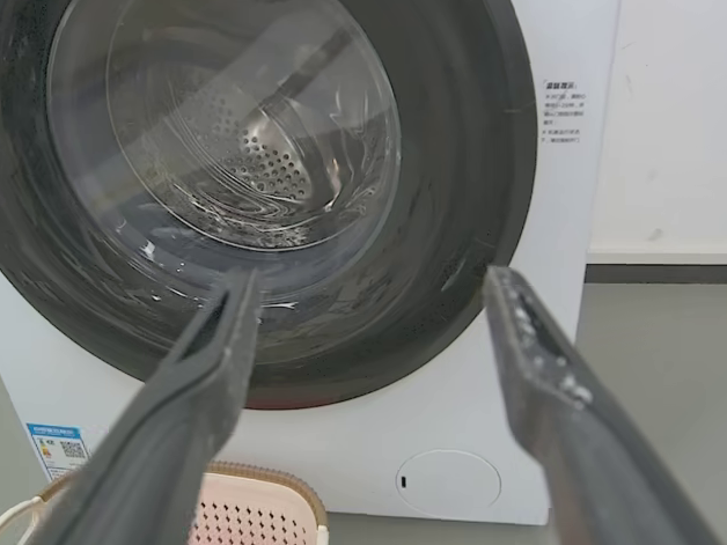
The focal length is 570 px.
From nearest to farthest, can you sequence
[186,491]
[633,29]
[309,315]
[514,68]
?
[186,491]
[514,68]
[309,315]
[633,29]

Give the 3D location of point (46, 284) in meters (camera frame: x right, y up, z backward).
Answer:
(-0.298, -0.011, -0.530)

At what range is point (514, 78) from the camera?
367mm

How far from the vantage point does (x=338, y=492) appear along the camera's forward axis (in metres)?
0.68

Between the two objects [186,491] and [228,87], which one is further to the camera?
[228,87]

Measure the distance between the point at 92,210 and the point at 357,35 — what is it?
0.966 feet

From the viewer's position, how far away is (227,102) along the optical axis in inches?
19.34

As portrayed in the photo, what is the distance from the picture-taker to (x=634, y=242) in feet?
3.66

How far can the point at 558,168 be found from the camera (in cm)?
45.0

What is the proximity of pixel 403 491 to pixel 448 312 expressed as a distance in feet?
0.98

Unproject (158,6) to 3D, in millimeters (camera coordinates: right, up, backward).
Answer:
(-165, 213, -443)

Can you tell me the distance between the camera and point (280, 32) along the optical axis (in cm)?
44.4

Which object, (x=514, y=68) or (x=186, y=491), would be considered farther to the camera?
(x=514, y=68)

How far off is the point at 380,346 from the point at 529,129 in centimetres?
22.5

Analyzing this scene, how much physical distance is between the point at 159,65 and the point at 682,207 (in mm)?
976

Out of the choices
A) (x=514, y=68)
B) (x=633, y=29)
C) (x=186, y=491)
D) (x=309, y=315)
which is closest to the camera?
(x=186, y=491)

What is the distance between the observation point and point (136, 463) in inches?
2.89

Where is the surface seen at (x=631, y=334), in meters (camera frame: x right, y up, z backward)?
(0.484, -0.113, -1.032)

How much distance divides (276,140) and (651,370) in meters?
0.76

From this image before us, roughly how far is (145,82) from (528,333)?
484 mm

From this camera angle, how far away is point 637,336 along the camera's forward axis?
3.382ft

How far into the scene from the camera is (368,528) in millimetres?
727
